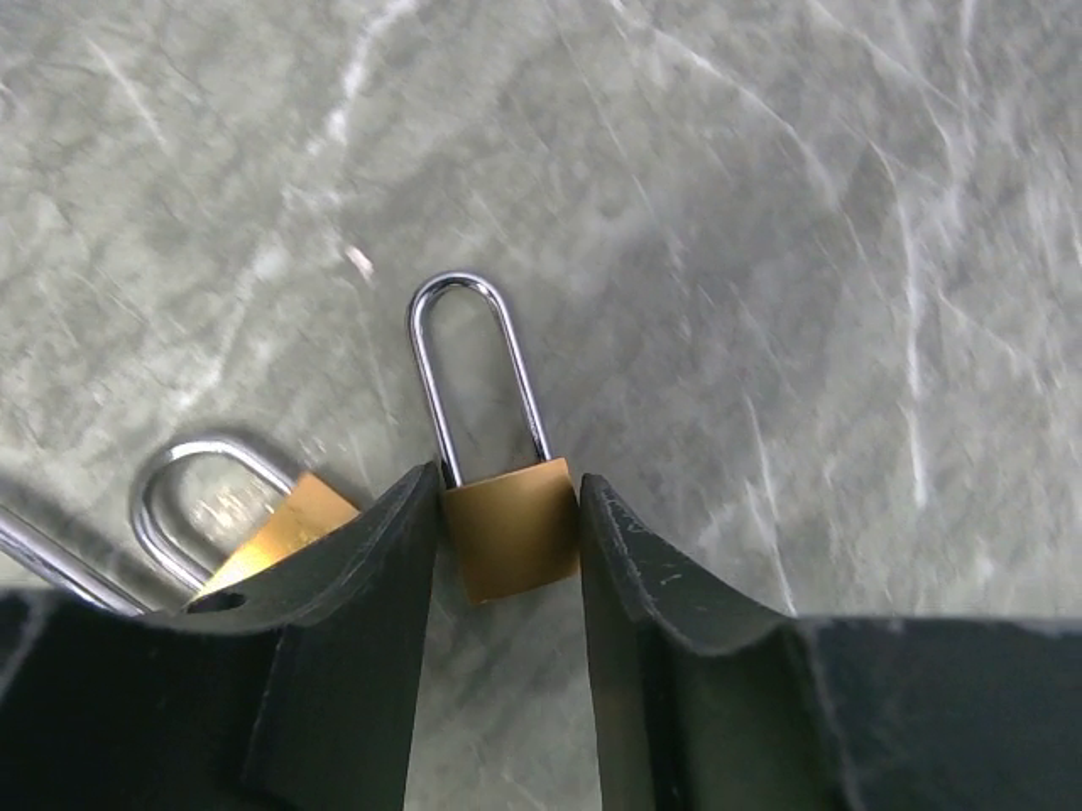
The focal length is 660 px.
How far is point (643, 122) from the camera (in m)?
0.164
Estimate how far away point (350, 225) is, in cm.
15.3
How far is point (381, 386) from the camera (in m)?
0.153
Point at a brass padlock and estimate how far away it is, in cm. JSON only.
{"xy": [513, 522], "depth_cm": 14.9}
